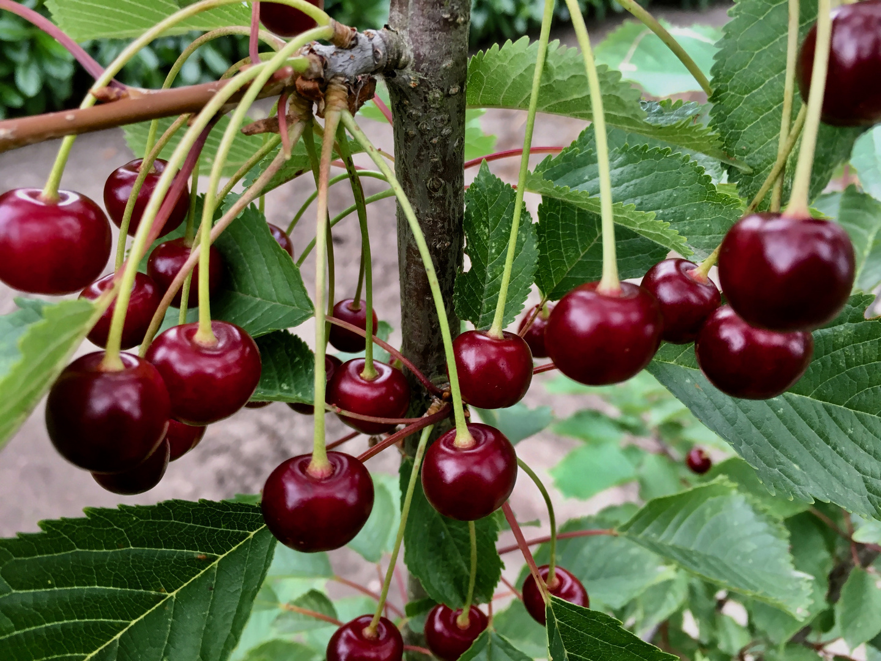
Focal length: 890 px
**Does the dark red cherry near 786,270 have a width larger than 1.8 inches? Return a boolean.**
False

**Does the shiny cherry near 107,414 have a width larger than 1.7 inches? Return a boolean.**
False

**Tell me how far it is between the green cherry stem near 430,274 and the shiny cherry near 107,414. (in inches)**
2.6 inches.

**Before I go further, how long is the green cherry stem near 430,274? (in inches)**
2.7 inches.

